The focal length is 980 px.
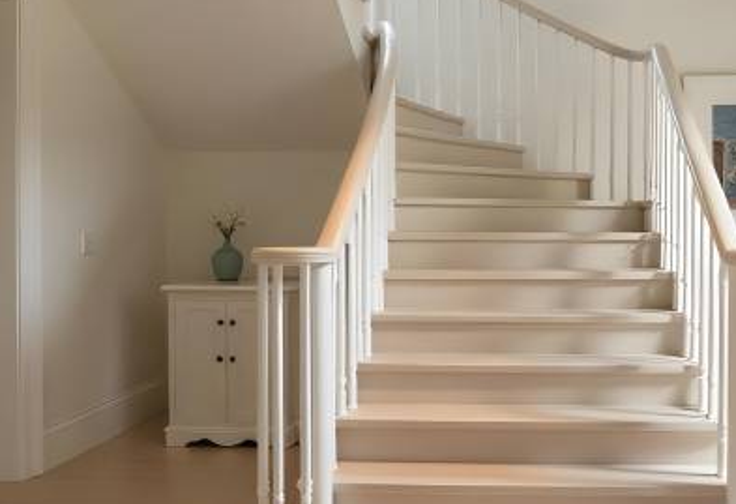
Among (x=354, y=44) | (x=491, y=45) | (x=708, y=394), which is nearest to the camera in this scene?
(x=708, y=394)

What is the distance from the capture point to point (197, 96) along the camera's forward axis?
5390 millimetres

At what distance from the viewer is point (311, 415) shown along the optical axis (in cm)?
309

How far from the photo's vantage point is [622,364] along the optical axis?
3.57m

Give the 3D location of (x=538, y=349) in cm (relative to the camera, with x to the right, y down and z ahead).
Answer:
(69, 39, 392)

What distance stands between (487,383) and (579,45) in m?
2.70

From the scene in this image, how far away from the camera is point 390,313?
4.01 meters

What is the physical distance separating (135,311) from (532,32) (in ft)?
9.14

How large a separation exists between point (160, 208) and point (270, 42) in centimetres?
156

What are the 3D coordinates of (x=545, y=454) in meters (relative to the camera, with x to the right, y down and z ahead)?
(0.62, 0.70, 3.38)

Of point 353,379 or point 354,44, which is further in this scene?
point 354,44

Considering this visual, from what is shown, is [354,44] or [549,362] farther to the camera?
[354,44]

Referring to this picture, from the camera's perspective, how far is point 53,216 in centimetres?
479

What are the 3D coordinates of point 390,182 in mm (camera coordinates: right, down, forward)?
(106, -319, 4494)

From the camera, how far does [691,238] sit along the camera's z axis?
367 centimetres

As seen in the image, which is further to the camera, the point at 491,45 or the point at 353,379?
the point at 491,45

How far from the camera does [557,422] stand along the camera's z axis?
3.34m

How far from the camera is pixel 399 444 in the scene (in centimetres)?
346

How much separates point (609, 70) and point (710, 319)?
97.4 inches

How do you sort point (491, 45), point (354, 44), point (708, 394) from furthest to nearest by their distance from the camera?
point (491, 45)
point (354, 44)
point (708, 394)

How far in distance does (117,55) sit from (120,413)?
1906 millimetres

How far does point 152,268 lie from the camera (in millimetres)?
5865

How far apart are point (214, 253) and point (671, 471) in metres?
3.12
